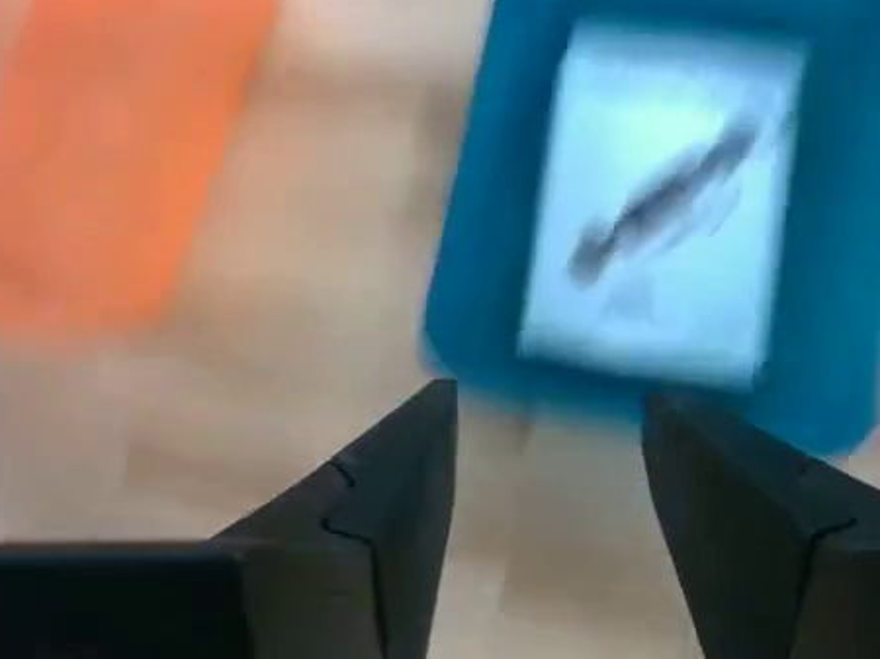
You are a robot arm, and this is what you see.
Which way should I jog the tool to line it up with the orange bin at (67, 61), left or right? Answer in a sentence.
Relative to my fingers, the orange bin is on my left.
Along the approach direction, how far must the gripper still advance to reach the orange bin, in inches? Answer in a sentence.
Depth-wise, along the approach, the orange bin lies in front of the fingers by 7.5 inches.
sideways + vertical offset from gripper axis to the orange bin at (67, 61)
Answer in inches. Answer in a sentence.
Aligning the claw with the orange bin at (67, 61) in the gripper's frame takes 7.7 inches left and 2.4 inches up.
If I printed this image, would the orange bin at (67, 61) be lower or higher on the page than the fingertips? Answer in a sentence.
In the image, the orange bin at (67, 61) appears higher than the fingertips.
